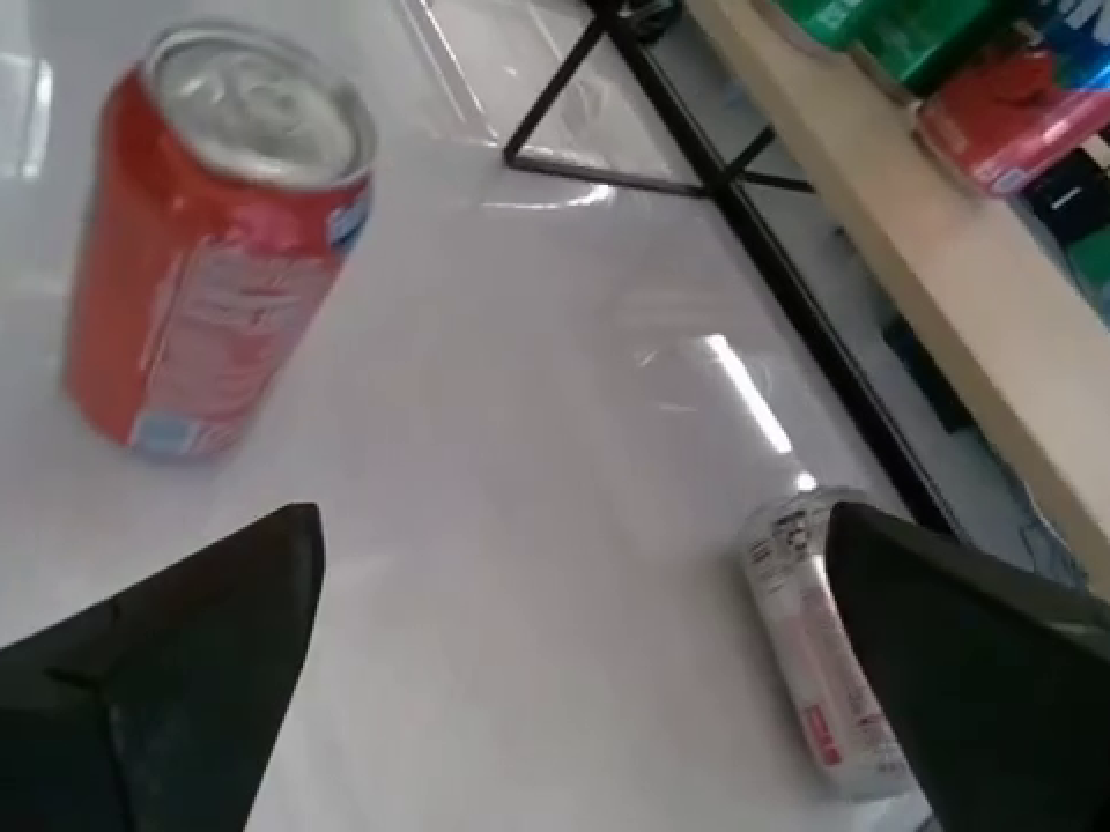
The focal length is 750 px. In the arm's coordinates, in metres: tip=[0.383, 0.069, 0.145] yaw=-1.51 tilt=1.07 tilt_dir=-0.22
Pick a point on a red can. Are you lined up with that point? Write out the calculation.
Red can: at (1088, 54)
Going straight down, the gripper lands at: (310, 756)
Gap right in the picture ~ 0.247 m
Gap up in the picture ~ 0.277 m
Picture right, in the arm's axes = (cos(yaw), sin(yaw)) = (cos(-1.51), sin(-1.51)) = (0.061, -0.998)
Picture up, in the arm's axes = (-sin(yaw), cos(yaw)) = (0.998, 0.061)
Move = gap right * picture right + gap up * picture up = 0.247 * (0.061, -0.998) + 0.277 * (0.998, 0.061) = (0.292, -0.230) m
Goal = tip + move = (0.383, 0.069) + (0.292, -0.230) = (0.675, -0.161) m
Length of the move = sqrt(0.292**2 + (-0.230)**2) = 0.372 m
Lined up (within 0.02 m)? 0.372 >= 0.02, so no
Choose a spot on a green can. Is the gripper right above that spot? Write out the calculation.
Green can: at (923, 35)
Going straight down, the gripper lands at: (310, 756)
Gap right in the picture ~ 0.220 m
Gap up in the picture ~ 0.341 m
Picture right, in the arm's axes = (cos(yaw), sin(yaw)) = (cos(-1.51), sin(-1.51)) = (0.061, -0.998)
Picture up, in the arm's axes = (-sin(yaw), cos(yaw)) = (0.998, 0.061)
Move = gap right * picture right + gap up * picture up = 0.220 * (0.061, -0.998) + 0.341 * (0.998, 0.061) = (0.354, -0.199) m
Goal = tip + move = (0.383, 0.069) + (0.354, -0.199) = (0.737, -0.130) m
Length of the move = sqrt(0.354**2 + (-0.199)**2) = 0.406 m
Lined up (within 0.02 m)? 0.406 >= 0.02, so no
